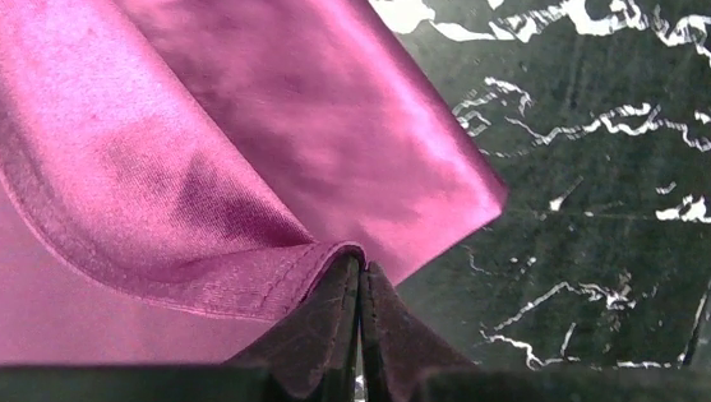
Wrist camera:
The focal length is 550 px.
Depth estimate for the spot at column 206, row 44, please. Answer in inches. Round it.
approx. 7 in
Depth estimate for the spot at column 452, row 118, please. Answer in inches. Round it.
approx. 7 in
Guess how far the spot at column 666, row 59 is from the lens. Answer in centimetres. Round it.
approx. 21 cm
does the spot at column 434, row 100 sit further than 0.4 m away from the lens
no
